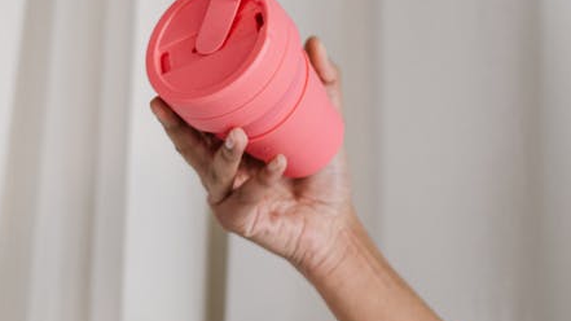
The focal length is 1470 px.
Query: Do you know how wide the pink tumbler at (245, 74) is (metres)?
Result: Roughly 0.090 m
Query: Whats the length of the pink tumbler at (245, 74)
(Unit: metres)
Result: Roughly 0.138 m
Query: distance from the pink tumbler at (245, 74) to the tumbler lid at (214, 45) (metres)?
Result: Roughly 0.036 m
